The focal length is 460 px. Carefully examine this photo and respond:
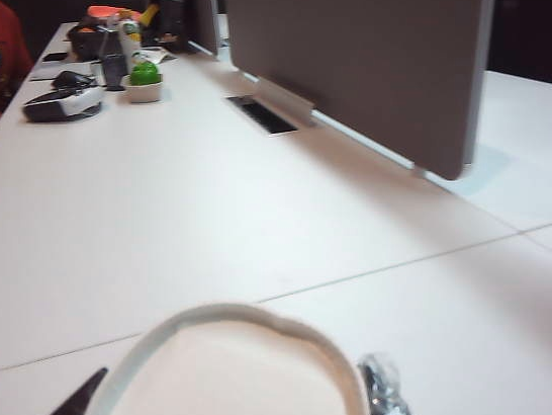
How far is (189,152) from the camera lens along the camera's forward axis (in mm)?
866

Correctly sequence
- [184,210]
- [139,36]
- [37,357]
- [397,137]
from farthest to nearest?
[139,36] → [397,137] → [184,210] → [37,357]

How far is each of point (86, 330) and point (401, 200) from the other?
0.429 m

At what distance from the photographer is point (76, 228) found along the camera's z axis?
0.613 metres

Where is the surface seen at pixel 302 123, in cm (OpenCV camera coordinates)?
(5.9, -18.3, 100.0)

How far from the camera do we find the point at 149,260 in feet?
1.760

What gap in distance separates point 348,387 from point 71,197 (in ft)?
2.270

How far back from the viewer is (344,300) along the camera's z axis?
0.457 m

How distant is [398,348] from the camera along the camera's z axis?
1.300 ft

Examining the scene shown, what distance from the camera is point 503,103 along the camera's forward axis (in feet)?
3.551

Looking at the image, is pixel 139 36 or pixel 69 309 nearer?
pixel 69 309

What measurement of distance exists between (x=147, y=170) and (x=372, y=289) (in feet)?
1.555

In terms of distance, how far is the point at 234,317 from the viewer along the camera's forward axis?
103 millimetres

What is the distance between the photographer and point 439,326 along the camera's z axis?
41.9 cm

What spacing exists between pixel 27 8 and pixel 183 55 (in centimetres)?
278.4

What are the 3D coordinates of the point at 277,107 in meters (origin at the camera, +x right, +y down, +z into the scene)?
(0.004, -0.247, 1.131)

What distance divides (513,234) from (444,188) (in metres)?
0.142

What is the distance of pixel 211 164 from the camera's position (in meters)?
0.806

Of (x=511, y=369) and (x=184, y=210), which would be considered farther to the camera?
(x=184, y=210)

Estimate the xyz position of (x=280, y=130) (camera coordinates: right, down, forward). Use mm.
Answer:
(10, -164, 970)

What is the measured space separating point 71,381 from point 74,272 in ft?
0.543

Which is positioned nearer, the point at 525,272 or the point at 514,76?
the point at 525,272

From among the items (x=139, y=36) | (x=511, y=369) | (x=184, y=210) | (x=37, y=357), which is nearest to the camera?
(x=511, y=369)
